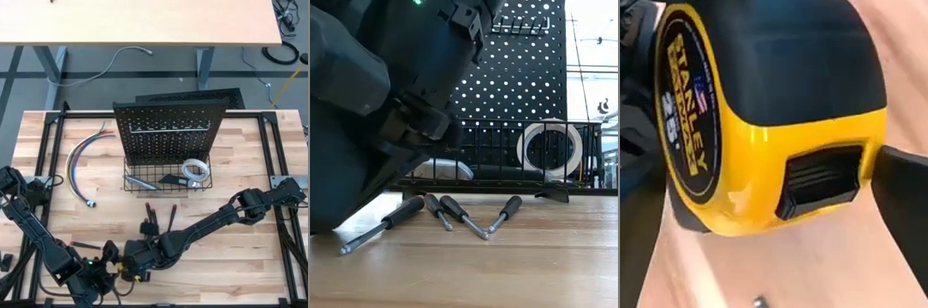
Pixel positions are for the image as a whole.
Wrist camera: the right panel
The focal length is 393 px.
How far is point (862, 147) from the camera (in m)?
0.099
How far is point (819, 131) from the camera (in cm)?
9.3
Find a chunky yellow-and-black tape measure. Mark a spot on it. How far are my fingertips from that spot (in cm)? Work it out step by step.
Where the fingertips would meet: pixel (773, 172), depth ≈ 11.0 cm
Chunky yellow-and-black tape measure: pixel (764, 106), depth ≈ 8.9 cm
Ahead = object depth − fingertip depth = 8.9 − 11.0 = -2.1 cm
Right of the fingertips ≈ -0.4 cm
Down from the fingertips ≈ -1.8 cm
Straight-line distance = √(ahead² + right² + down²) = √((-2.1)² + (-0.4)² + (-1.8)²) = 2.8 cm
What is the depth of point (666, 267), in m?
0.198
